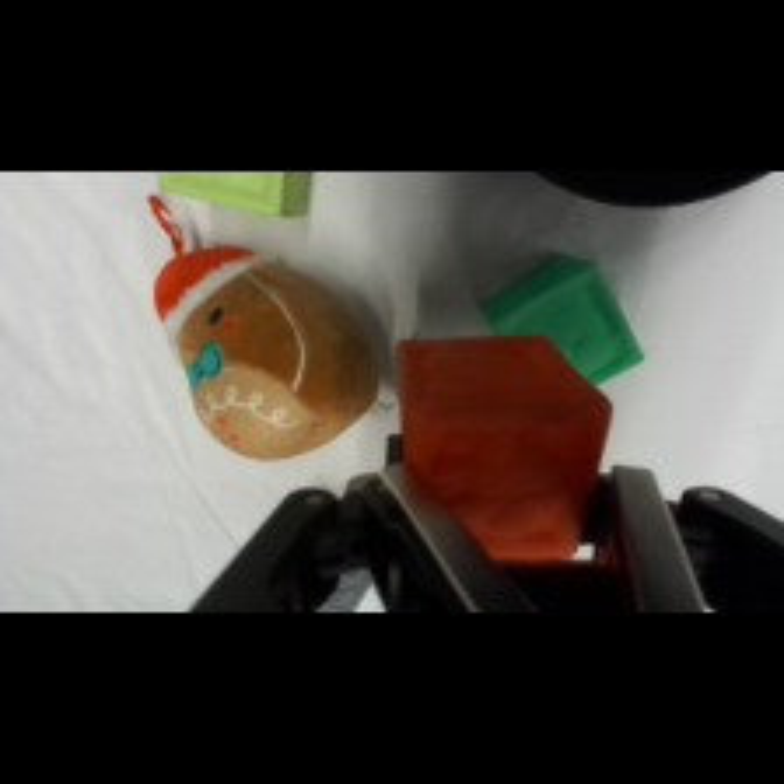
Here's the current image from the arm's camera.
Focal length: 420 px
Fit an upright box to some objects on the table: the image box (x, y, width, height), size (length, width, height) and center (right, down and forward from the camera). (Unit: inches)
brown gingerbread plush toy: [150, 200, 228, 262], [5.6, 3.0, 3.5], [-2.8, -1.6, 8.4] in

